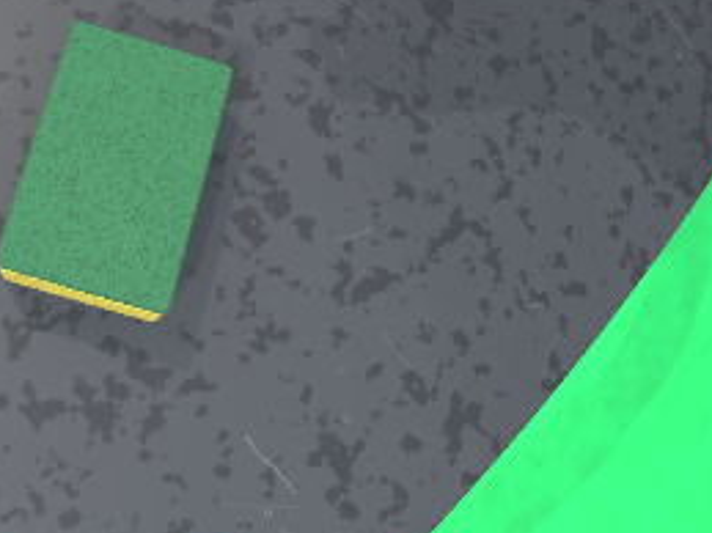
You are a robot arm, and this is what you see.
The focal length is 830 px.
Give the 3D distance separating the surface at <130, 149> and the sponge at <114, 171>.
1.0 centimetres.
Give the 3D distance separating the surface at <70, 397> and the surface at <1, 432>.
3.0 centimetres.
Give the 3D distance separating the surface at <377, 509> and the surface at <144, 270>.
14.1 centimetres.
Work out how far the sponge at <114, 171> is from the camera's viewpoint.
28.3 centimetres.
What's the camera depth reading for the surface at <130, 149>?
28.7 centimetres.
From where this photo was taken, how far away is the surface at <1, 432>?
28.7 centimetres.
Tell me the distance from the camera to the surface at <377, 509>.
33.5 centimetres.
